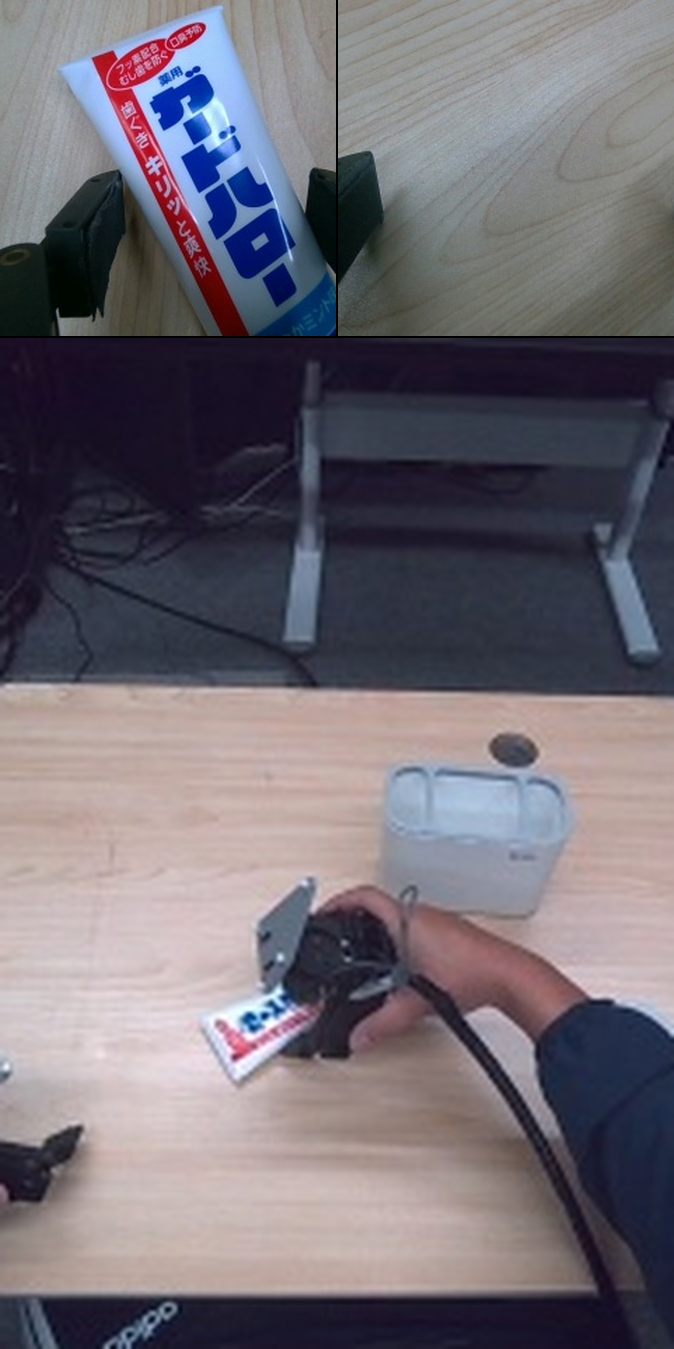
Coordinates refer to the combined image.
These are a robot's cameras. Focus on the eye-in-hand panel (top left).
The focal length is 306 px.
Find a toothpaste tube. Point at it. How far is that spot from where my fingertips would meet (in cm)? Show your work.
Where the fingertips would meet: at (213, 185), depth ~ 11.2 cm
Toothpaste tube: at (202, 184), depth ~ 8.7 cm
Forward = object depth - fingertip depth = 8.7 - 11.2 = -2.5 cm
Right of the fingertips ~ -0.5 cm
Down from the fingertips ~ -0.2 cm
Straight-line distance = sqrt(forward**2 + right**2 + down**2) = sqrt((-2.5)**2 + (-0.5)**2 + (-0.2)**2) = 2.6 cm
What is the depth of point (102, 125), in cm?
9.4
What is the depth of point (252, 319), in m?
0.086
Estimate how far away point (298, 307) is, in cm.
8.7
